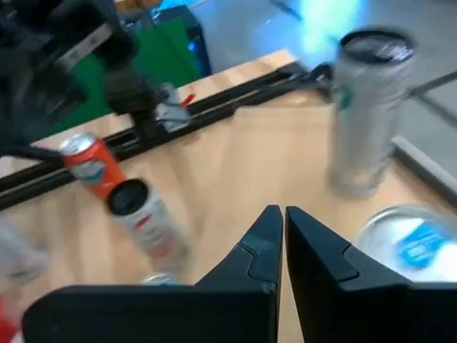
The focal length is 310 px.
**Question:** How long would the grey can at (376,50) be if I held it up to a ruler?
A. 156 millimeters
B. 232 millimeters
**Answer:** A

**Question:** narrower than 100 millimeters, the grey can at (376,50)?
A. Yes
B. No
**Answer:** A

